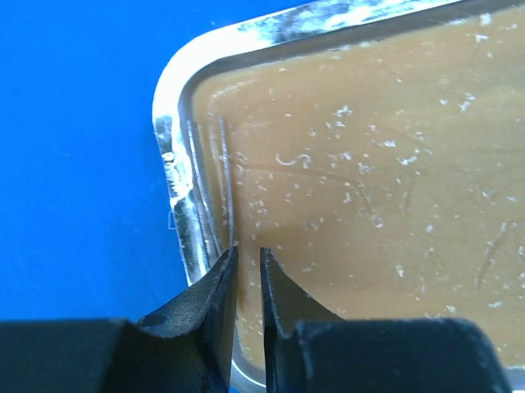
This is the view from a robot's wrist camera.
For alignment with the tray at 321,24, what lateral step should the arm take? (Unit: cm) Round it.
right 3 cm
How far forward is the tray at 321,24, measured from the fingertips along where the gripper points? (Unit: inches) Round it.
approx. 2 in
